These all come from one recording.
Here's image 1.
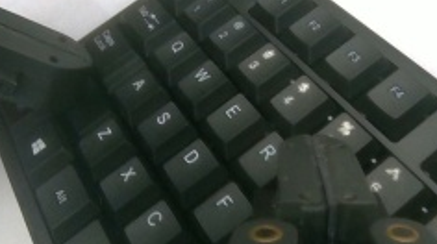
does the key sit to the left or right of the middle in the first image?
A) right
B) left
B)
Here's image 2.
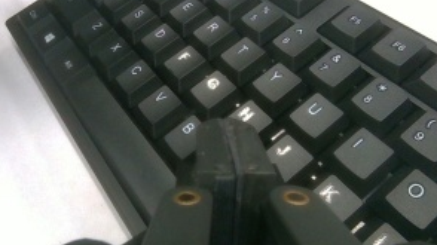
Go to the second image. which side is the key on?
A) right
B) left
A)
